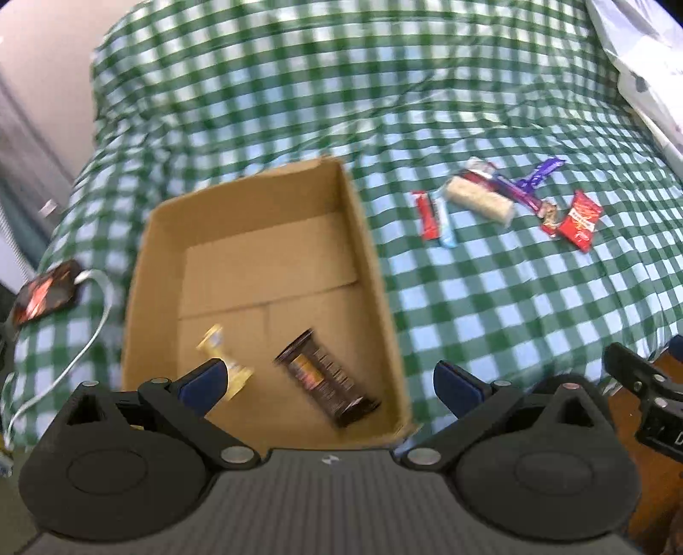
Question: As seen in the photo, which lies farther from the camera: point <343, 261> or point <445, 115>?
Answer: Point <445, 115>, by depth.

Question: Less than 110 centimeters from the camera: is that where point <426, 53> is? Write 1 for yes and 0 for no.
Answer: 1

Question: Estimate depth: point <443, 325>. I need it in cm.
Answer: 38.1 centimeters.

Question: Calculate the distance from point <343, 261> to point <445, 115>. I need it in cm.
Answer: Around 43.6 centimeters.

Question: Tell me how far into the scene point <278, 96> sits, measured from the camera. I need it in cm.
Answer: The camera is 56.7 centimeters from point <278, 96>.

Question: What's the camera's distance to point <560, 308> (cm)?
Answer: 35.5 centimeters, roughly.

